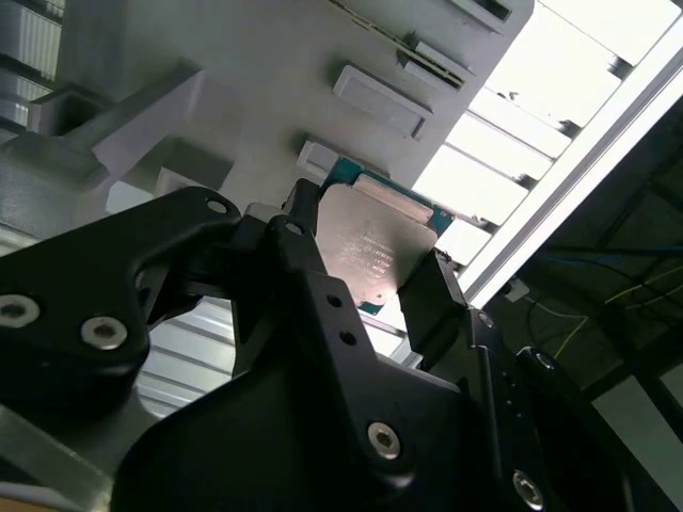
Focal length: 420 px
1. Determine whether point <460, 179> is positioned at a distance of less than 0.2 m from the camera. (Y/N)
N.
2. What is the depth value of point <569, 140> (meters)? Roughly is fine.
Around 0.26 m.
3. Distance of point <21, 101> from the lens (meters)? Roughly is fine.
Around 0.25 m.
